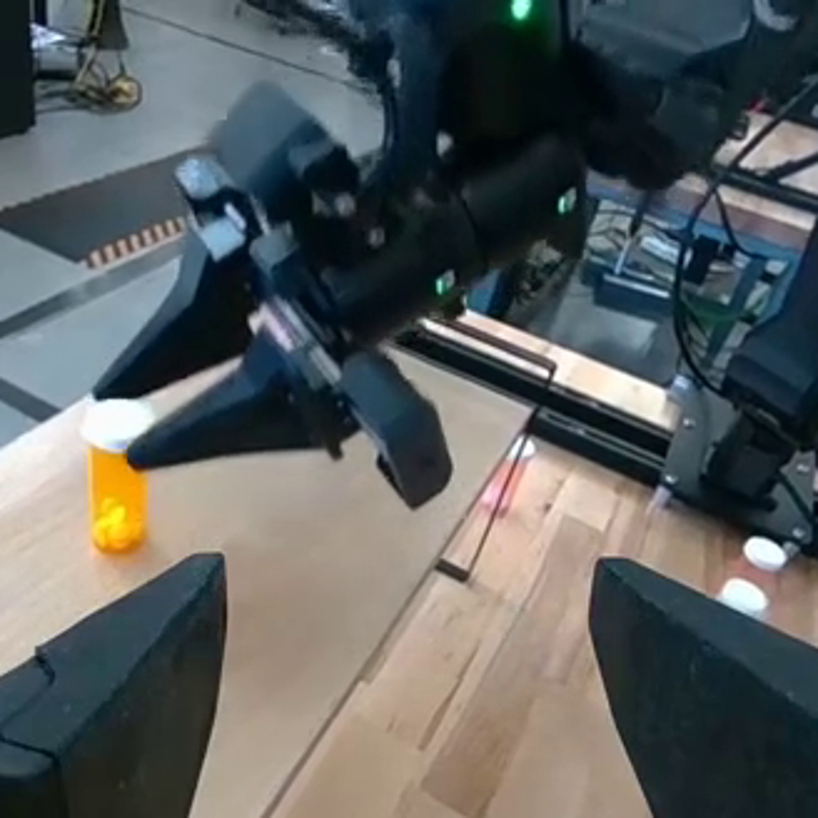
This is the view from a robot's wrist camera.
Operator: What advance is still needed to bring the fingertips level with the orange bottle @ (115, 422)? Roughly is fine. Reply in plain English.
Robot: Moving straight along its axis, the tool tip reaches the level of the orange bottle @ (115, 422) after 20 centimetres.
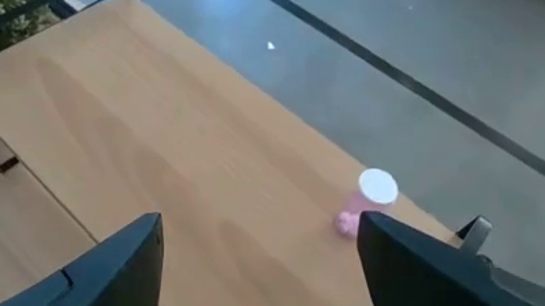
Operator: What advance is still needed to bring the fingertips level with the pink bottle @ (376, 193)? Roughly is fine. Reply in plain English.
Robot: Moving straight along its axis, the tool tip reaches the level of the pink bottle @ (376, 193) after 16 centimetres.
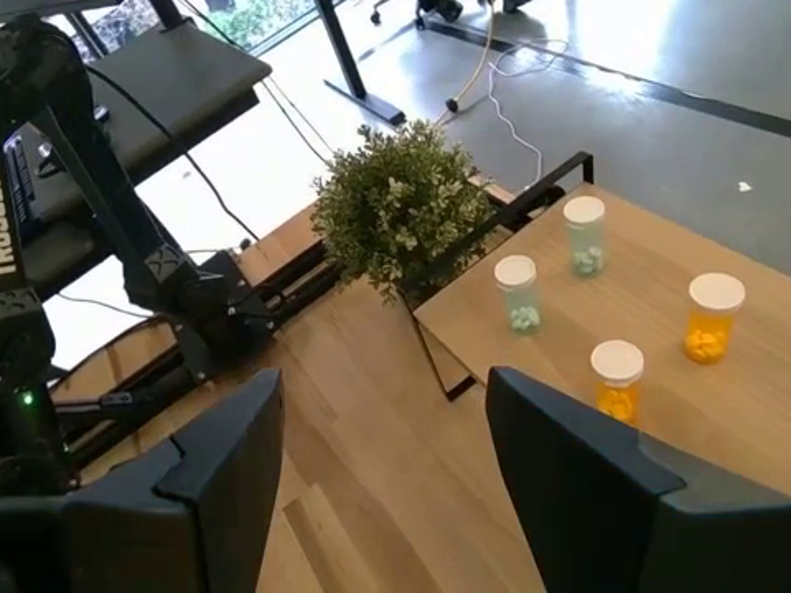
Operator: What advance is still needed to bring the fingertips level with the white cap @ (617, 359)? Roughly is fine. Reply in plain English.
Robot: Moving straight along its axis, the tool tip reaches the level of the white cap @ (617, 359) after 17 centimetres.
